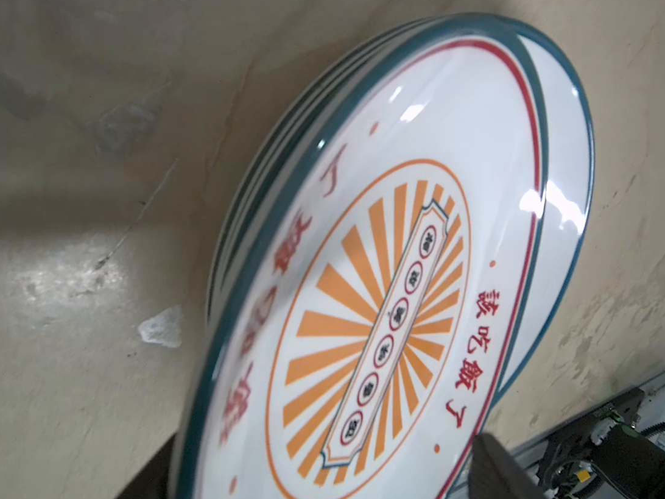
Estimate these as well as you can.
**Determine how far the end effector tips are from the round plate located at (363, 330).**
6.0 centimetres

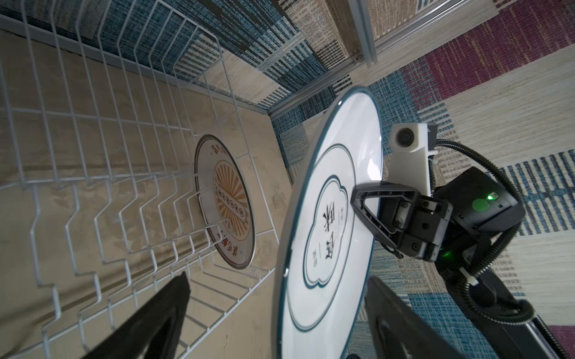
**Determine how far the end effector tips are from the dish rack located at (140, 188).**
31.1 centimetres

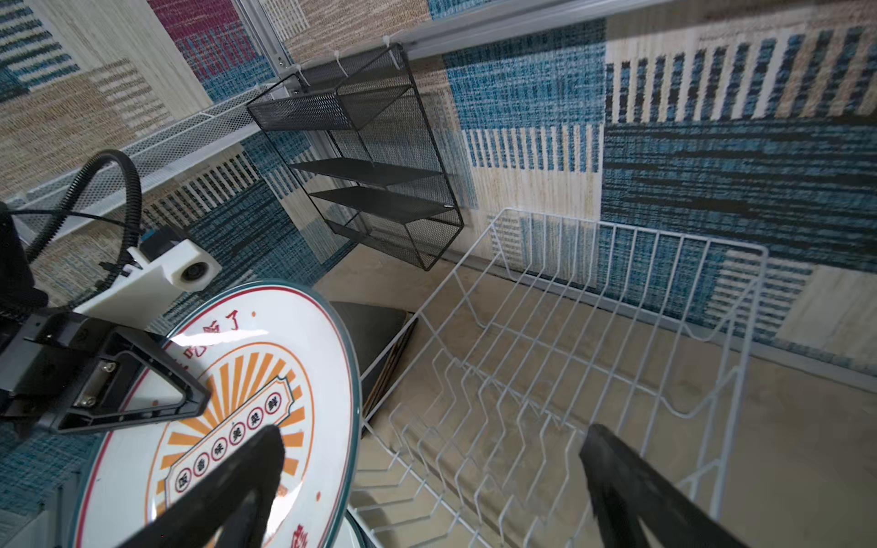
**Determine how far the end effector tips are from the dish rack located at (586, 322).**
44.1 centimetres

